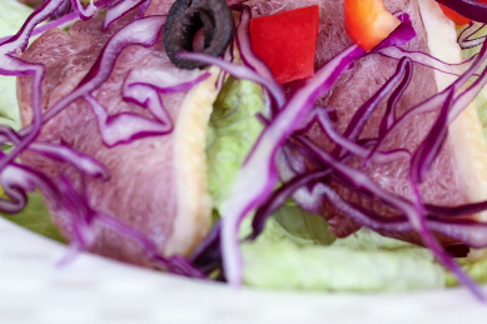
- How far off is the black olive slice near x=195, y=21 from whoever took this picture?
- Maybe 25.6cm.
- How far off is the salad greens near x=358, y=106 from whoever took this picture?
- Somewhere near 26.2cm.
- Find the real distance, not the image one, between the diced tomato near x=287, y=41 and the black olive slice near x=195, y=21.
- Looks like 1.8cm.
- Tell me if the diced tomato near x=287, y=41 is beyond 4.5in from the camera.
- Yes.
